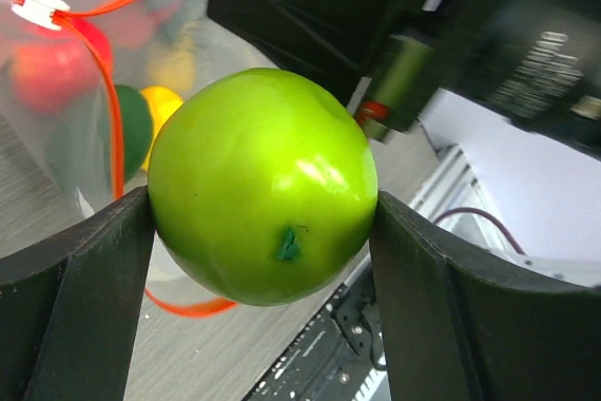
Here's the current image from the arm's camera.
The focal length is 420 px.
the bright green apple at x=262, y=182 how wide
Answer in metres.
0.071 m.
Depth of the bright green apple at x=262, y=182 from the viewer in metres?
0.112 m.
